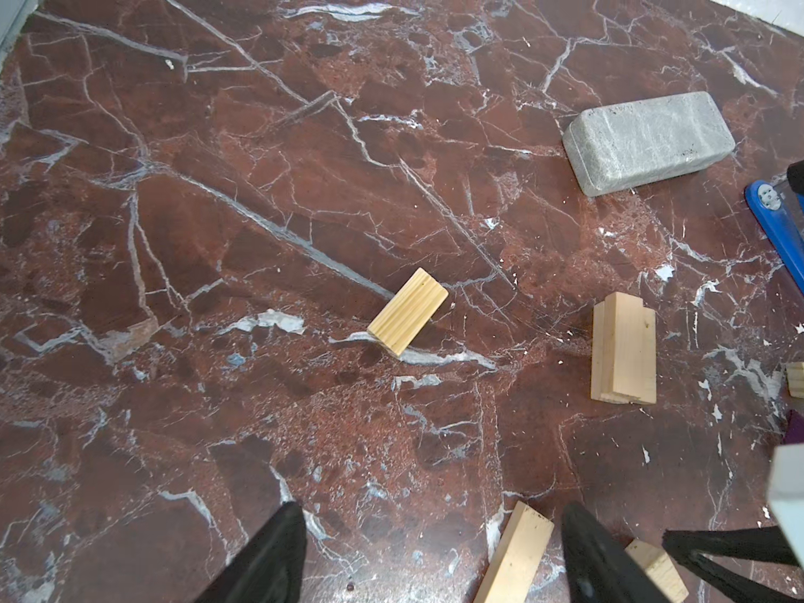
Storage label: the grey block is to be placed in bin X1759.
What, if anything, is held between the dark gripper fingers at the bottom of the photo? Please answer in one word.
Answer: Nothing
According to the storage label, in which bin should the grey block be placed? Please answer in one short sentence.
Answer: The grey block should be placed in bin X1759.
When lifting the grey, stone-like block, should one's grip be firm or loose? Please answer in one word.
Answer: Firm
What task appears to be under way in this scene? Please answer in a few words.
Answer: Picking up or arranging blocks
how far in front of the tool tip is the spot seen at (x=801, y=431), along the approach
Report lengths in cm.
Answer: The gripper's remaining advance to be level with the spot seen at (x=801, y=431) is 17.5 cm.
